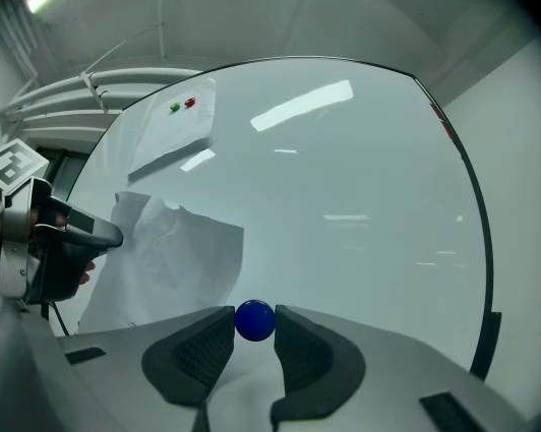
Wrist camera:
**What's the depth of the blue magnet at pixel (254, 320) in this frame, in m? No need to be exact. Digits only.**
0.09

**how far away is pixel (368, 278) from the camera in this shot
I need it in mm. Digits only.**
125

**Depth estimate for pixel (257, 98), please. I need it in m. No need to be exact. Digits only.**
0.26

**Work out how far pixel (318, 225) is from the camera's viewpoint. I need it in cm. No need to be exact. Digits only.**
15

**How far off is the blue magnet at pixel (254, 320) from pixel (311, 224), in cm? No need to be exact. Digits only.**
10

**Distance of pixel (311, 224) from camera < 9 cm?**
no

